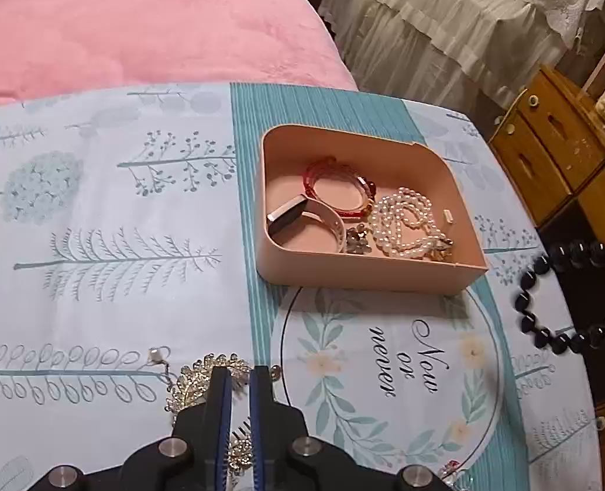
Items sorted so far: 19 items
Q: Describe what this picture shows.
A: A robot gripper reaches over a table with a leaf-patterned cloth, where a pink tray of jewellery sits near a sparkly ornament and a black beaded bracelet.
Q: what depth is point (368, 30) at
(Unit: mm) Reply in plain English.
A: Roughly 1445 millimeters from the viewpoint.
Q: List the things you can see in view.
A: A pink tray, a red bracelet, a string of pearly beads, a pale band with a dark face, a sparkly ornament, a black beaded bracelet, a patterned tablecloth, wooden drawers and a gripper.
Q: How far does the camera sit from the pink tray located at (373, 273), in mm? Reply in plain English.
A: 254 millimeters.
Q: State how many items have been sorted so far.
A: 19 items
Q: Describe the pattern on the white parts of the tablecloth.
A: It has grey-blue and teal leaves, branches and plant sprigs.
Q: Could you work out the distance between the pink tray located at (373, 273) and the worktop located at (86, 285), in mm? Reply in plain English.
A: 205 millimeters
